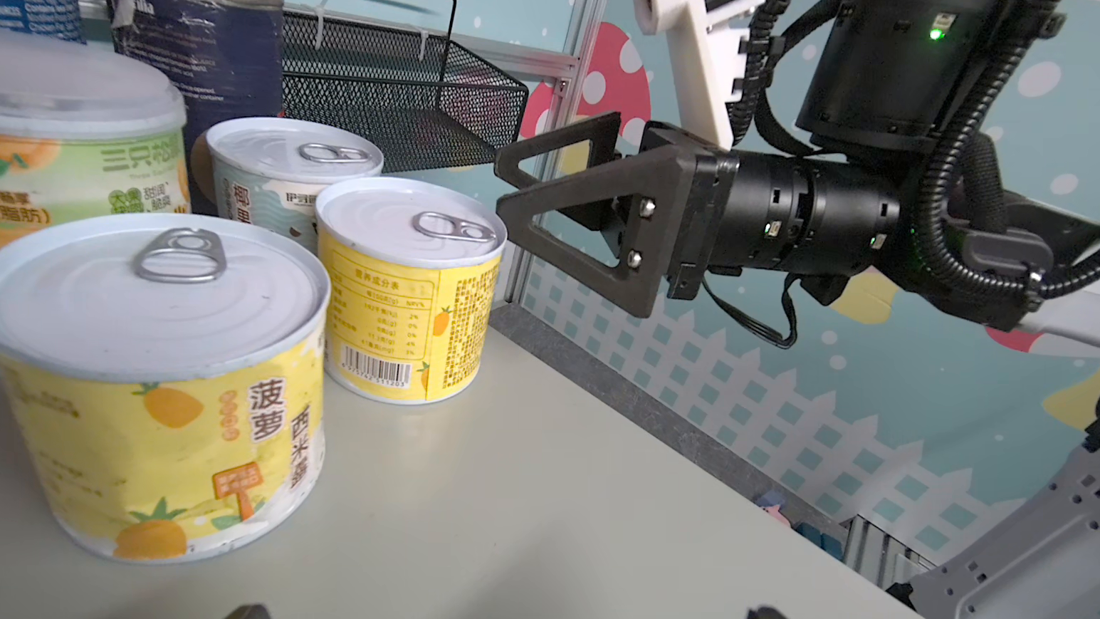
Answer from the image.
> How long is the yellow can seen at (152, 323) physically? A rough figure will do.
Roughly 92 mm.
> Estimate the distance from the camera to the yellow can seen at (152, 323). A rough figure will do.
Roughly 111 mm.
